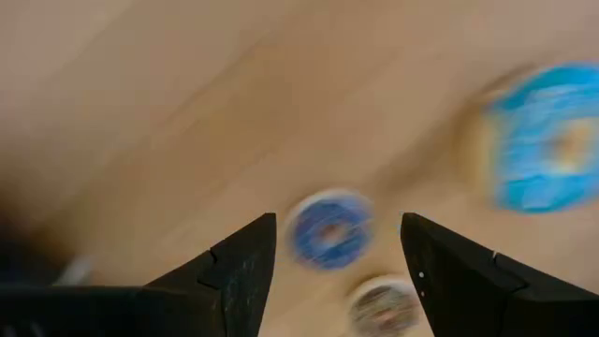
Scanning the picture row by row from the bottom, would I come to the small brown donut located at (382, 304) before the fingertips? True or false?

True

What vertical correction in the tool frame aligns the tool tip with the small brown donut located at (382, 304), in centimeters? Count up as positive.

-9.9

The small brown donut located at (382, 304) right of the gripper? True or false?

True

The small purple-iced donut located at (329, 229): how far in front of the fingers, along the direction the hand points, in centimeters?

6.9

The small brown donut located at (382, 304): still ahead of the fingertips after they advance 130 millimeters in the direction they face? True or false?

False

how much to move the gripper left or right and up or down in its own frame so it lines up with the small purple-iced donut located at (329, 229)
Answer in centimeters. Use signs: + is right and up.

0.7, -4.4

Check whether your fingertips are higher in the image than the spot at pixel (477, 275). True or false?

True

